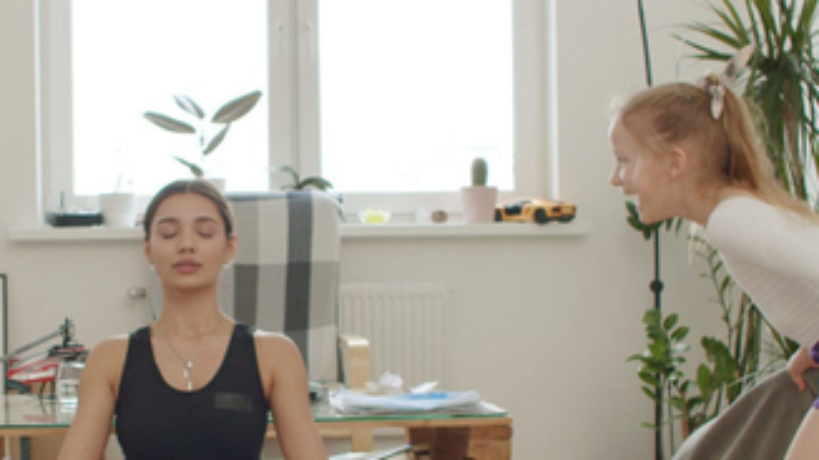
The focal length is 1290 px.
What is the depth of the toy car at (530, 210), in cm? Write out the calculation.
Opposite edges: (494, 211), (576, 211)
Physical size ≈ 29.1 cm
Size in pixels = 576 − 494 = 82 px
Distance = focal length × physical size / size in pixels = 1290 × 29.1 / 82 = 457.8 cm
